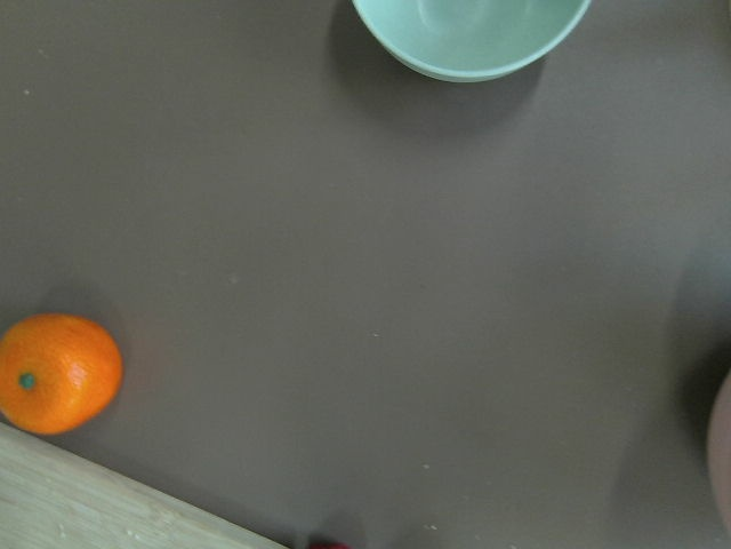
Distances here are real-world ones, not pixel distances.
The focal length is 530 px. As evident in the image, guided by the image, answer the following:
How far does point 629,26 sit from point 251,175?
254mm

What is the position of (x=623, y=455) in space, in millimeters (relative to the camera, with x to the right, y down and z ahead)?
(160, 114, 329)

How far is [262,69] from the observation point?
345 millimetres

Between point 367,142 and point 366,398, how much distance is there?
0.166 metres

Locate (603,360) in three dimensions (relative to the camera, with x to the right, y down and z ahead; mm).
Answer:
(148, 55, 329)

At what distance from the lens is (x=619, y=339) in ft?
1.076

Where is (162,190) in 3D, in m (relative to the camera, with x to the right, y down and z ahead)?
(-0.137, -0.055, 0.353)

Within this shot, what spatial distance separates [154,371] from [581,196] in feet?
0.988

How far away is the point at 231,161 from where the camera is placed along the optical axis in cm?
34.8

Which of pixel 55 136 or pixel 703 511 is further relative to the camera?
pixel 55 136

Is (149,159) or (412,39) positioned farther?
(149,159)

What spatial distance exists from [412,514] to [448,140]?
24.2cm

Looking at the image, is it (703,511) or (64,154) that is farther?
(64,154)

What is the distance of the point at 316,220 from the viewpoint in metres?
0.344

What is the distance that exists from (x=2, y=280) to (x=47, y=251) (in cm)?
3.9

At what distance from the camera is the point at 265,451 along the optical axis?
1.152 feet

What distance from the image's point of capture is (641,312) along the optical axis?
326mm

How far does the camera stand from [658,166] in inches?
12.75

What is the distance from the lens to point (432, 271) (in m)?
0.338

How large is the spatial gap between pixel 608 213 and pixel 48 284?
1.224 feet

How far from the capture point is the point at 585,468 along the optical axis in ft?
1.089
